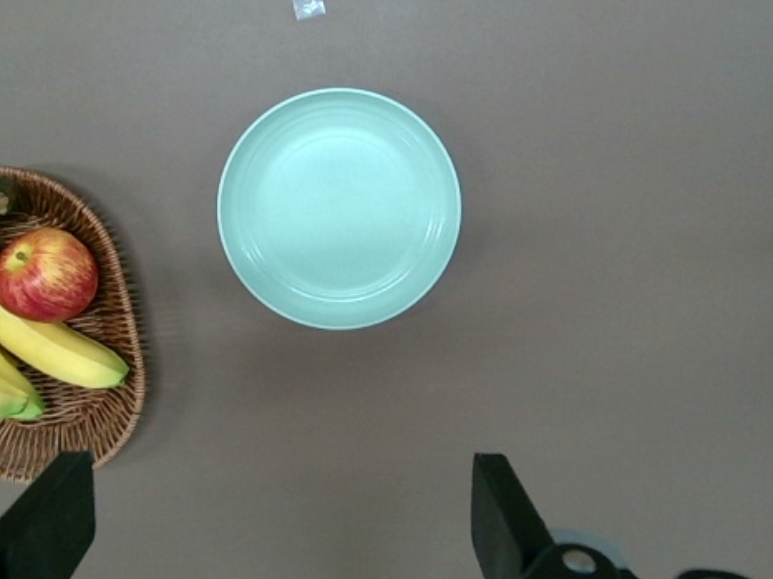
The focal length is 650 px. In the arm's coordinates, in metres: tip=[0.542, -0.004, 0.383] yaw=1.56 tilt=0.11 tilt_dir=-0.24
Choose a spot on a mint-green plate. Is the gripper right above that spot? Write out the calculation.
Mint-green plate: pixel (340, 191)
Going straight down, the gripper lands at: (324, 210)
Gap right in the picture ≈ 0.014 m
Gap up in the picture ≈ 0.015 m
Picture right, in the arm's axes = (cos(yaw), sin(yaw)) = (cos(1.56), sin(1.56)) = (0.011, 1.000)
Picture up, in the arm's axes = (-sin(yaw), cos(yaw)) = (-1.000, 0.011)
Move = gap right × picture right + gap up × picture up = 0.014 × (0.011, 1.000) + 0.015 × (-1.000, 0.011) = (-0.015, 0.014) m
Target = tip + move = (0.542, -0.004) + (-0.015, 0.014) = (0.527, 0.010) m
Distance to move = √((-0.015)² + 0.014²) = 0.021 m
Lined up (within 0.02 m)? 0.021 ≥ 0.02, so no
